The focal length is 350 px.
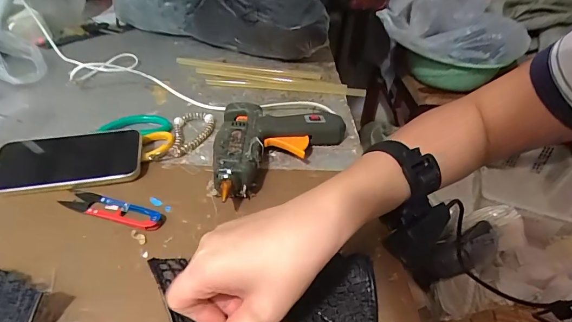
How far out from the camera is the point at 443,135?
1.072ft

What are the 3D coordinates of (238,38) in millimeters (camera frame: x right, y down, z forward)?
(-93, -237, 677)

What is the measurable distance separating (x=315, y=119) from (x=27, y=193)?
337mm

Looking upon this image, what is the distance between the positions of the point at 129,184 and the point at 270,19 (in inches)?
15.64

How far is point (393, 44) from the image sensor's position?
1104 mm

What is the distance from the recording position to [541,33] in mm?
1088

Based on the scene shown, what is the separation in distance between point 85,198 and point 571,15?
1366 millimetres

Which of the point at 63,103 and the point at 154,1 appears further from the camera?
the point at 154,1

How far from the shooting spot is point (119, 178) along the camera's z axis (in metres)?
0.392

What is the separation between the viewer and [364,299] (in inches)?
11.68

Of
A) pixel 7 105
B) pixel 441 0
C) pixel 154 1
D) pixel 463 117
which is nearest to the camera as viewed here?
pixel 463 117

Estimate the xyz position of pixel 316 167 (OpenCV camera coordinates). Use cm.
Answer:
(3.9, 0.9, 44.1)

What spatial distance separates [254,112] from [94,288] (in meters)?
0.264

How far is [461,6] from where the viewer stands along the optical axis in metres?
0.929

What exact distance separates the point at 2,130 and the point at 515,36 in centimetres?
113.0

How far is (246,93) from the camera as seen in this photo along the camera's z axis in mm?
587

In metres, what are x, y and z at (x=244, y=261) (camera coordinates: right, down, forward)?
(-0.027, 0.065, 0.226)

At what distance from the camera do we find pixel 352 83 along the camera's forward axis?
1504 millimetres

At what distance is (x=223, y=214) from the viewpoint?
1.217ft

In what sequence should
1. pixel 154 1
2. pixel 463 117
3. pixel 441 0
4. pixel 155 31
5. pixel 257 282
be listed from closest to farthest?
pixel 257 282 → pixel 463 117 → pixel 154 1 → pixel 155 31 → pixel 441 0

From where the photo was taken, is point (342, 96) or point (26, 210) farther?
point (342, 96)

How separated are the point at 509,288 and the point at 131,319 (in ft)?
3.397
